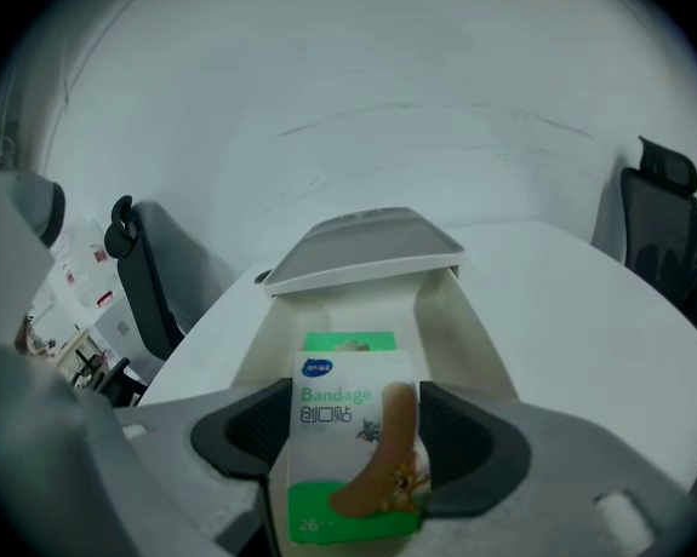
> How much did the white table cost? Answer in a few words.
Can't tell from the photo.
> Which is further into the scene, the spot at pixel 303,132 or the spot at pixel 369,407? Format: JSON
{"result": "spot at pixel 303,132"}
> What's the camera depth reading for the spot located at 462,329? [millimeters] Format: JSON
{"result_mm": 127}
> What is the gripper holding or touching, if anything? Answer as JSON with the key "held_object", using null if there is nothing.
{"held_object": "green and white bandage box"}
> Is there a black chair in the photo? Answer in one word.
Yes
